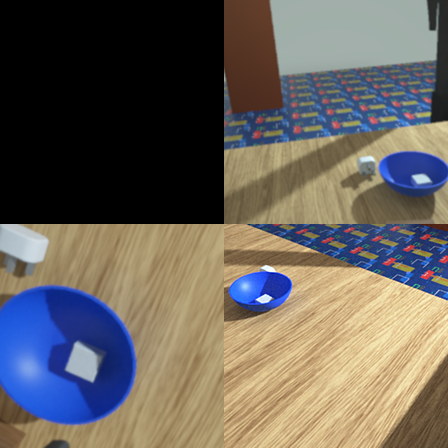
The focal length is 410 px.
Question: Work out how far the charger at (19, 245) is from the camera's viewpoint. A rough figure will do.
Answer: Approximately 43 centimetres

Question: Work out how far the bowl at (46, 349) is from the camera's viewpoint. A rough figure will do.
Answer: Approximately 49 centimetres

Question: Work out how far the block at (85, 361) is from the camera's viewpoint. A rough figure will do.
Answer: Approximately 46 centimetres

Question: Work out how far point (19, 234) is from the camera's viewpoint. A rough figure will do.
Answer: Approximately 43 centimetres

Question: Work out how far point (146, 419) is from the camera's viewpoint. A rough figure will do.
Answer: Approximately 48 centimetres

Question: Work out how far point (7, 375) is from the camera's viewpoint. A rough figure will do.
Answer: Approximately 47 centimetres

